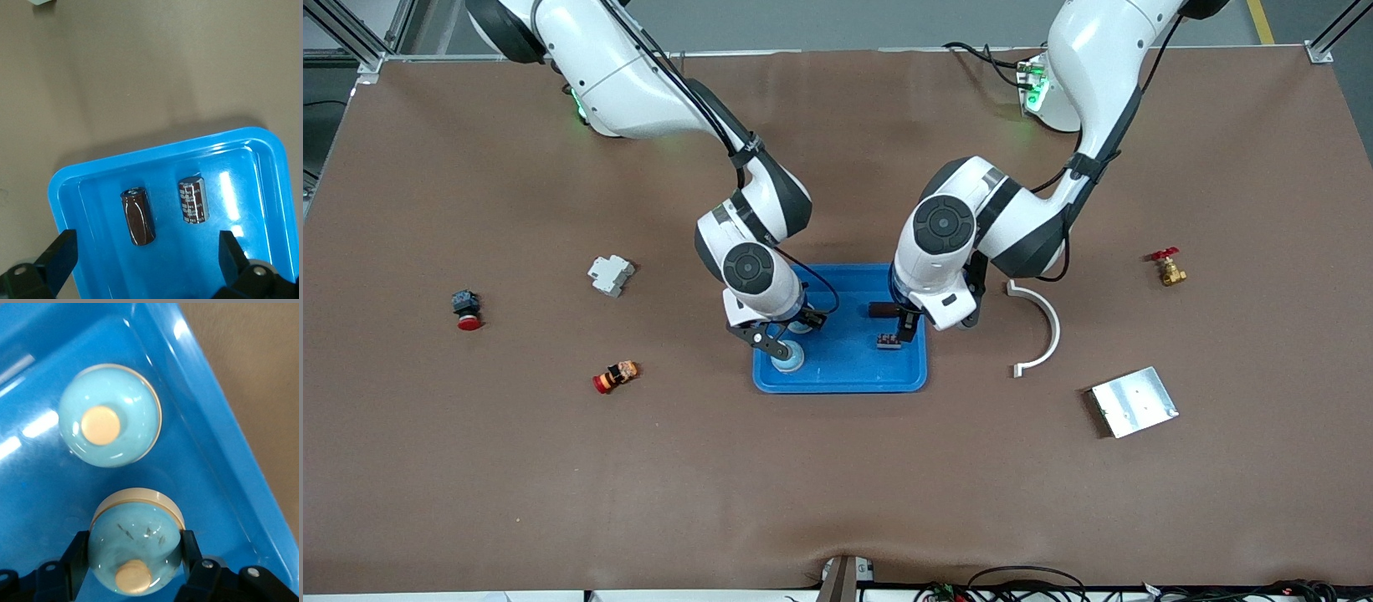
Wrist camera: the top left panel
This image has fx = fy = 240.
Any idea how far the tray floor @ [168, 267] is from the spot at pixel [9, 163]? [centimeters]
24.2 centimetres.
Does the spot at pixel [76, 260] appear closer to the camera than the spot at pixel [216, 37] in this picture? Reply YES or NO.
YES.
The spot at pixel [276, 158] and the tray floor @ [168, 267]: which of them is farther from the lens?
The tray floor @ [168, 267].
In this image, which is closer: the spot at pixel [277, 174] or the spot at pixel [122, 190]?
The spot at pixel [277, 174].
What distance is there between the spot at pixel [76, 260] and the spot at pixel [276, 158]? [centimeters]
20.2 centimetres.
How far back from the lens is the spot at pixel [9, 163]? [centimeters]
31.5 centimetres.
